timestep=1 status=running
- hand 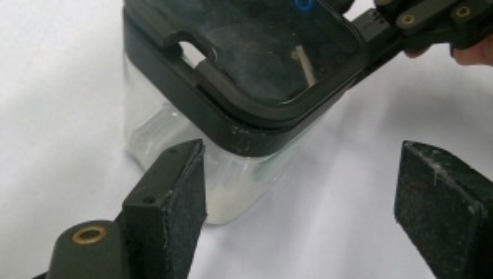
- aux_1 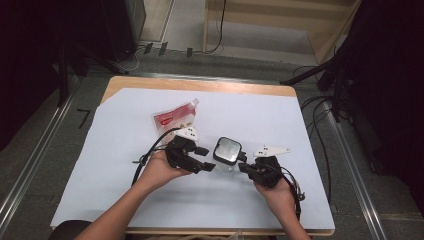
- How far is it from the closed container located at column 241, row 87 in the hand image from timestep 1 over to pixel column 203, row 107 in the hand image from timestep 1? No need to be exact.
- 15 millimetres.
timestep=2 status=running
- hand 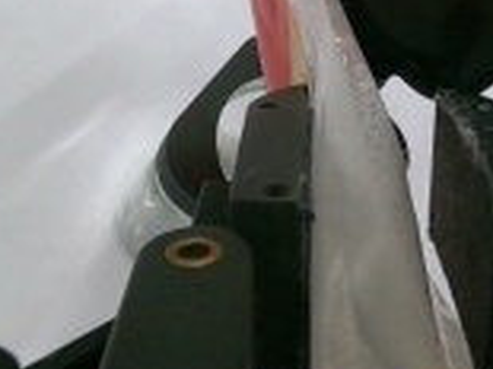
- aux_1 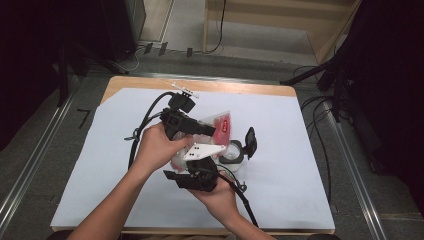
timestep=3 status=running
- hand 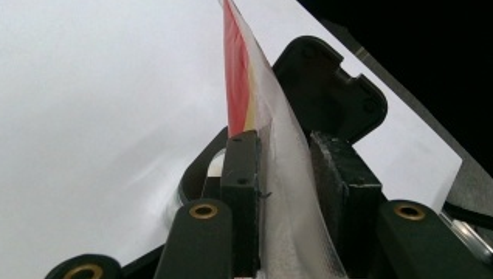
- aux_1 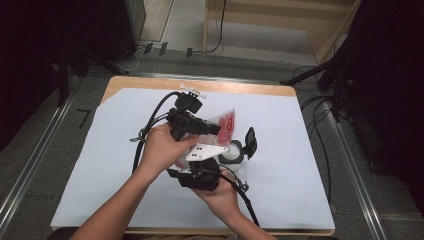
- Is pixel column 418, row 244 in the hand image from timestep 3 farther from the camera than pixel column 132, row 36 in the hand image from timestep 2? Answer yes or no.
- No.
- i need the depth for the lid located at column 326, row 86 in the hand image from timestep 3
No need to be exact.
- 203 millimetres.
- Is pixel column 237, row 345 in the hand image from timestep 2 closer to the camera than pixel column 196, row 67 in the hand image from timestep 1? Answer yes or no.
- Yes.
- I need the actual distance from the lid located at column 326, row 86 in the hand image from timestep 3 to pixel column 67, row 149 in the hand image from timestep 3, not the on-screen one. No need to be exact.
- 207 millimetres.
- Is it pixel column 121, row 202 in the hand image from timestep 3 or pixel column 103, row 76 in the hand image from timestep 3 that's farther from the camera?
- Pixel column 103, row 76 in the hand image from timestep 3.
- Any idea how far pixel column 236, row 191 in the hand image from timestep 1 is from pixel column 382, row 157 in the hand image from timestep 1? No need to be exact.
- 119 millimetres.
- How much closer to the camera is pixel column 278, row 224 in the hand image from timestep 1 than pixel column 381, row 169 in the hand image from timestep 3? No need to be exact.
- 200 millimetres.
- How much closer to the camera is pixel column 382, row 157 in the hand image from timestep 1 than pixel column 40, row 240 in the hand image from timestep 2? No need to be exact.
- 42 millimetres.
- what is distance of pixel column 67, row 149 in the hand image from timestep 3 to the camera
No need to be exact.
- 271 millimetres.
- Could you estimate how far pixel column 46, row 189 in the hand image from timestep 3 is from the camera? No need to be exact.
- 252 millimetres.
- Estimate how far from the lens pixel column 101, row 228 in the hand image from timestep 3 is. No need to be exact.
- 254 millimetres.
